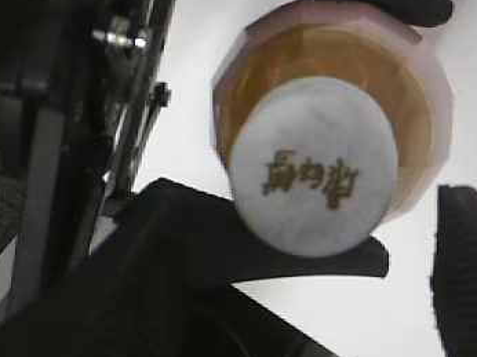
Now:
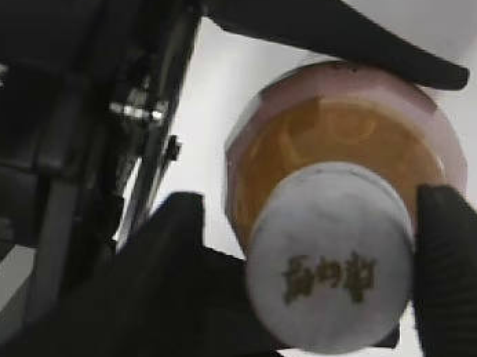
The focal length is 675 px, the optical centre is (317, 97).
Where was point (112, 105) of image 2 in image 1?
[95, 32]
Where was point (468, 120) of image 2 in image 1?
[460, 78]
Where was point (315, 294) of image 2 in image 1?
[293, 191]
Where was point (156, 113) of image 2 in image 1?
[139, 41]
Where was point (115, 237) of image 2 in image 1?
[105, 178]
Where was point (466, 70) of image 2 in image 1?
[450, 3]
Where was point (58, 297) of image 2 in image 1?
[48, 229]
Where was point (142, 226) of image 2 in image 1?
on the gripper
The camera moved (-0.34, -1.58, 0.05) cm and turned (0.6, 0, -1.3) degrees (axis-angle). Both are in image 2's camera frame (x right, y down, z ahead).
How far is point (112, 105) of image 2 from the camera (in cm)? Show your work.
Same point in image 1: (95, 32)
Lens distortion: small
Without the rotation = (95, 32) rotated by (-0.6, 0, 1.3) degrees = (97, 34)
Parallax in y = 34 - 105 = -71 px
Pixels from centre = 34 - 97 = -63 px
Depth = (focal length * move down - pixels from centre * move ahead) / parallax = (675 * (-1.58) - (-63) * 0.05) / (-71) = (-1066.5 - (-3.15)) / (-71) = -1063.35 / (-71) = 15.0 cm
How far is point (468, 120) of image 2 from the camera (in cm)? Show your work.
Same point in image 1: (460, 78)
Lens distortion: small
Without the rotation = (460, 78) rotated by (-0.6, 0, 1.3) degrees = (460, 88)
Parallax in y = 88 - 120 = -32 px
Pixels from centre = 88 - 97 = -9 px
Depth = (focal length * move down - pixels from centre * move ahead) / parallax = (675 * (-1.58) - (-9) * 0.05) / (-32) = (-1066.5 - (-0.45)) / (-32) = -1066.05 / (-32) = 33.3 cm
